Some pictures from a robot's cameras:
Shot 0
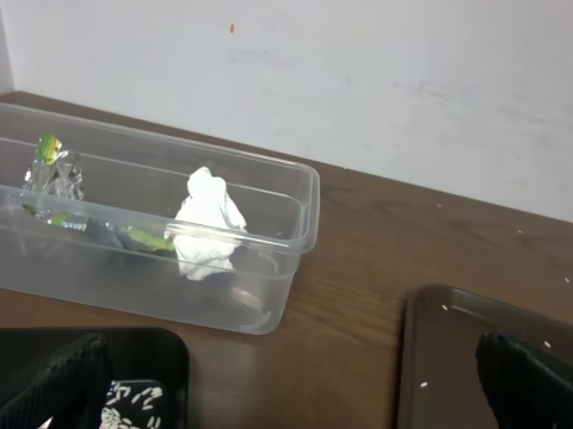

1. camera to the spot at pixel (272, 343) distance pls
30.4 cm
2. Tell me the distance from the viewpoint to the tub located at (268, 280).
26.8 cm
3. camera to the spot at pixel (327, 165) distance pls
61.7 cm
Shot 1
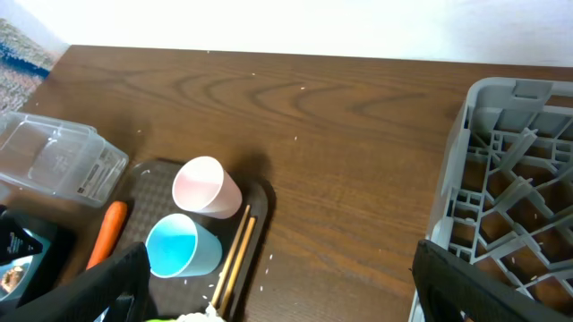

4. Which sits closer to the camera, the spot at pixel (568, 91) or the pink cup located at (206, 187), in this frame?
The spot at pixel (568, 91)
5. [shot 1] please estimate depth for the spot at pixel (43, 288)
48.5 cm
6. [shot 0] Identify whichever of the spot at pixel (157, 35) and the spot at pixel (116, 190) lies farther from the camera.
The spot at pixel (157, 35)
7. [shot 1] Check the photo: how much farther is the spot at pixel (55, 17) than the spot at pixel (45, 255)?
29.7 cm
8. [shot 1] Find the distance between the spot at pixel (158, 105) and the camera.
62.0 cm
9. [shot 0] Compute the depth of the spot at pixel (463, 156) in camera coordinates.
57.7 cm
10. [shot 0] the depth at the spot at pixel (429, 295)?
38.0 cm
